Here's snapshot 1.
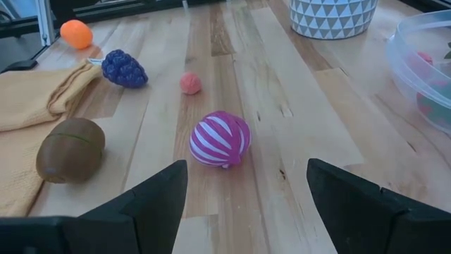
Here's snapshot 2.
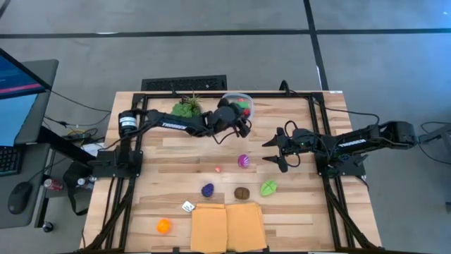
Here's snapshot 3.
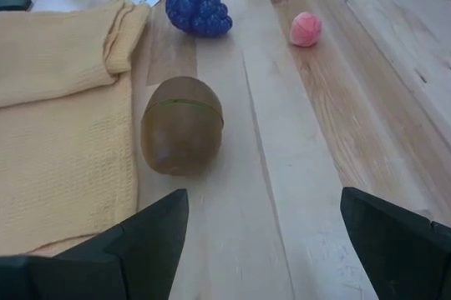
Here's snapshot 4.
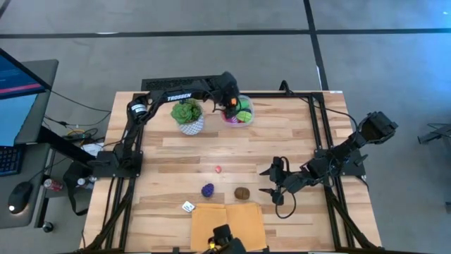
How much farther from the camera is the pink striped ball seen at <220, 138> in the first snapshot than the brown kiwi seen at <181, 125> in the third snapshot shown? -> 3.0 centimetres.
